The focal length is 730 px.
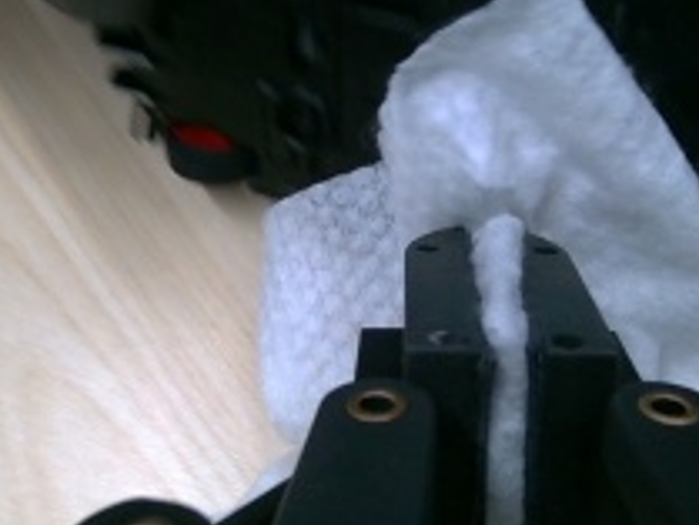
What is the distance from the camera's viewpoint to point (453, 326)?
7.4 centimetres

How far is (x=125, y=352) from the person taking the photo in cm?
13.5

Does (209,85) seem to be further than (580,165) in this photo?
Yes

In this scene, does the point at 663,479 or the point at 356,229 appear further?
the point at 356,229

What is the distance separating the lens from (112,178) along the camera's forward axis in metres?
0.155

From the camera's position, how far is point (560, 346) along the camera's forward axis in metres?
0.071

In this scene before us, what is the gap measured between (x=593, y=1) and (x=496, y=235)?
0.101 ft

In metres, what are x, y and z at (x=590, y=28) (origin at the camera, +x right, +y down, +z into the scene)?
(0.030, -0.029, 0.087)

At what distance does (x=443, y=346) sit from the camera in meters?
0.070

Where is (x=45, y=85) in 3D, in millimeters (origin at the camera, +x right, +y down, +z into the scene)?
(-70, -41, 172)

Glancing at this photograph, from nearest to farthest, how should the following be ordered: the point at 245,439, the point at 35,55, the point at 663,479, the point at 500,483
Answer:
1. the point at 663,479
2. the point at 500,483
3. the point at 245,439
4. the point at 35,55

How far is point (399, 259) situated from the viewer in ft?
0.324

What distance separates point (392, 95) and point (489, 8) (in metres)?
0.018

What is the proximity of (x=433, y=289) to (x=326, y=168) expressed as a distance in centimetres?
3.7

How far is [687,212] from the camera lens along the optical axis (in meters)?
0.083

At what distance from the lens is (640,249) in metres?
0.089

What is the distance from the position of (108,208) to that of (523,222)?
0.304ft

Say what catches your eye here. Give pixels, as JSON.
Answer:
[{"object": "white wipe", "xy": [570, 135]}]
